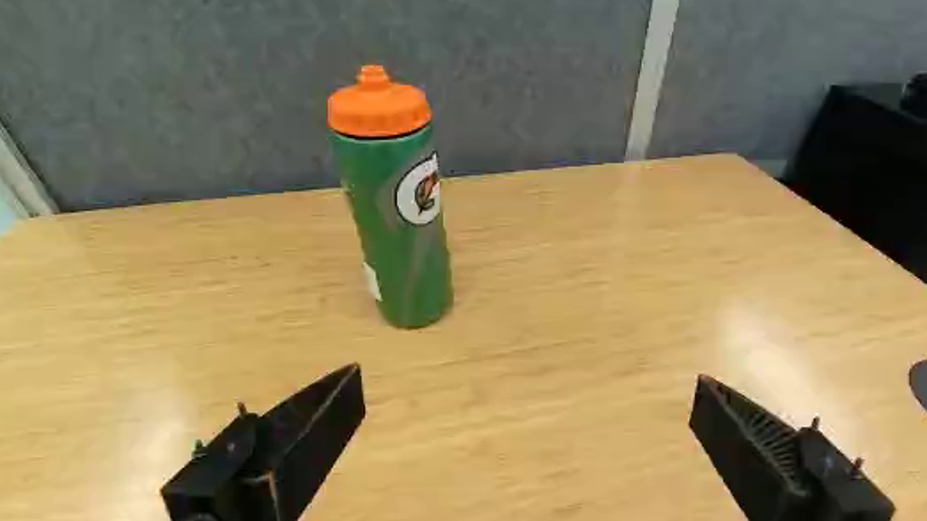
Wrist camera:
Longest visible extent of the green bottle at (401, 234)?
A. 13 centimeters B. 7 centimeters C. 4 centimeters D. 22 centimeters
D.
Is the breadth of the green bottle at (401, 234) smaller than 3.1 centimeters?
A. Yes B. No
B.
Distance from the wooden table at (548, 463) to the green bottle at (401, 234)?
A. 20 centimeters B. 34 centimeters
A.
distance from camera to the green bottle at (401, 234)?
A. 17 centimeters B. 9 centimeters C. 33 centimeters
C.
